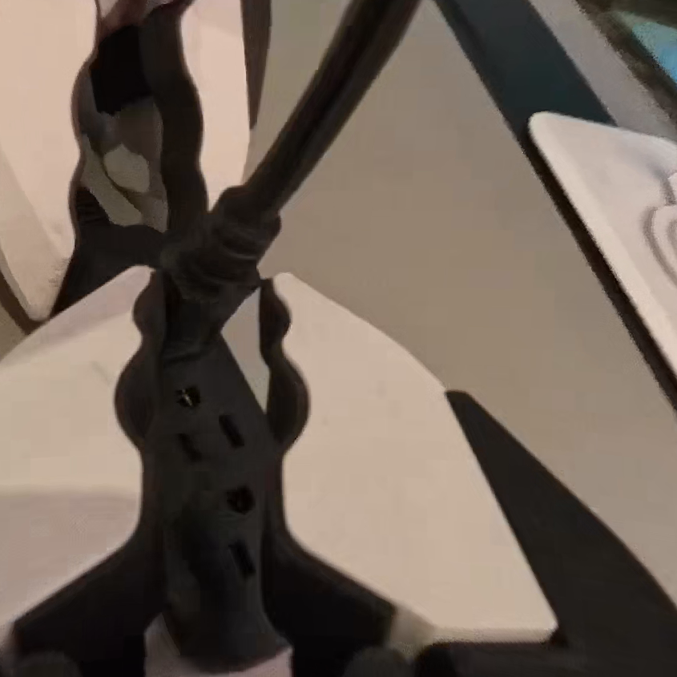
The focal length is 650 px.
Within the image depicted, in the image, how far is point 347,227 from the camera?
26.9 cm

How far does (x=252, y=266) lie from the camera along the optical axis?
0.129 metres

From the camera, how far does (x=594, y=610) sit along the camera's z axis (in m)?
0.073

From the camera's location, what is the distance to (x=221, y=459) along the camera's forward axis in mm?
156

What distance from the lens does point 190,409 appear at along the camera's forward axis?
0.158 m

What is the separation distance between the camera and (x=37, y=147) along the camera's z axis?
0.140 meters

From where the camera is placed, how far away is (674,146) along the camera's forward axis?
480 millimetres
